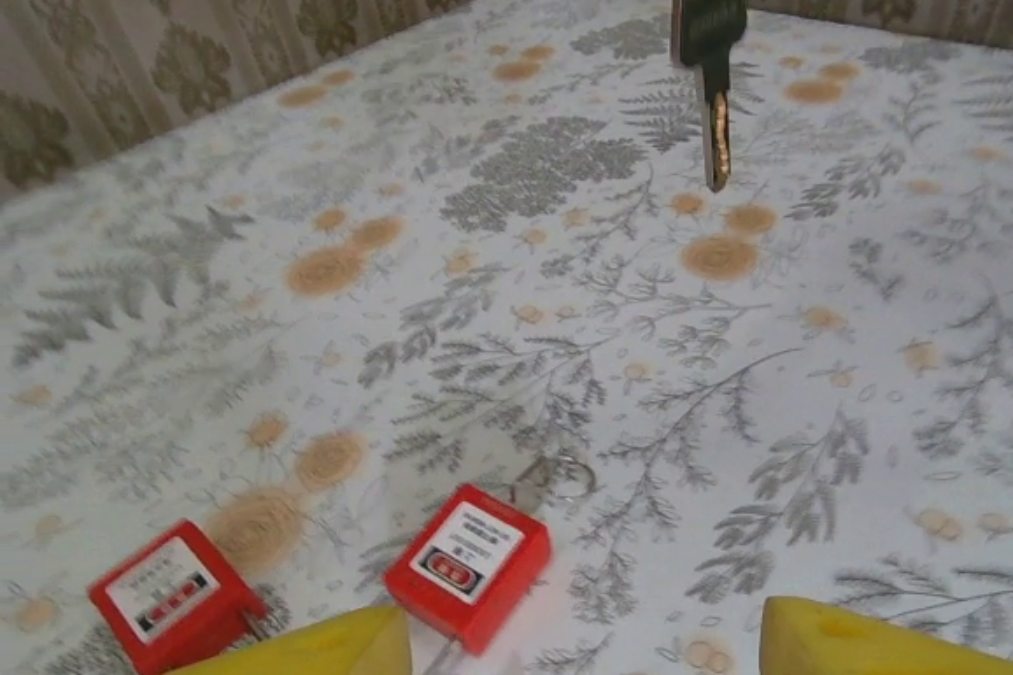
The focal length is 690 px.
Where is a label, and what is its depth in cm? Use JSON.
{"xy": [461, 558], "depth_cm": 22.8}
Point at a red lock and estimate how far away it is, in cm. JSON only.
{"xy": [177, 603], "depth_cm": 22.5}
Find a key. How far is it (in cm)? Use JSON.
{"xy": [710, 6], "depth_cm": 14.9}
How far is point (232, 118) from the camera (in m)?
0.552
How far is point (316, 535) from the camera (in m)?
0.264
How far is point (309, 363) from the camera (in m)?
0.334
